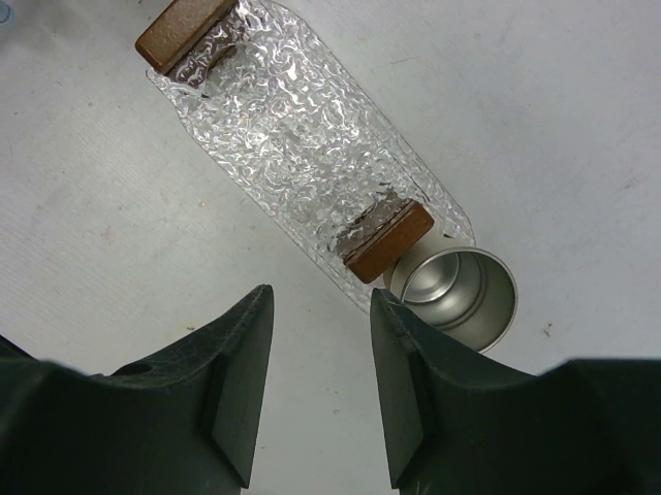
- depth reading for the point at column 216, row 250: 32.5cm
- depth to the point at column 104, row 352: 33.8cm
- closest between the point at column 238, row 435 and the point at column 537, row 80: The point at column 238, row 435
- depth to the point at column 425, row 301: 34.5cm
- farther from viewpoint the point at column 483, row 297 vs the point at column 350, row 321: The point at column 350, row 321
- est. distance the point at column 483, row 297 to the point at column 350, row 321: 11.1cm
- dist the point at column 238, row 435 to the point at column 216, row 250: 24.7cm
